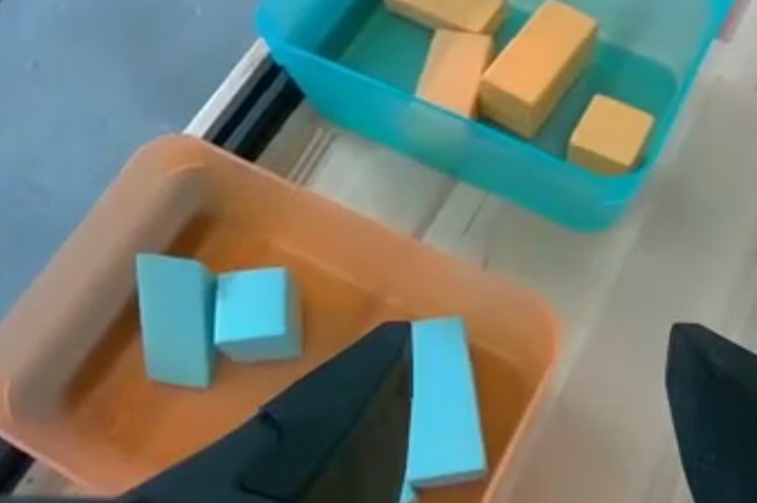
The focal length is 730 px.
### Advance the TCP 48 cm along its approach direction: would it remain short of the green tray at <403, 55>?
No.

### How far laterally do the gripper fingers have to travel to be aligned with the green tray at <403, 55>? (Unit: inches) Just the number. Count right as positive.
-2.2

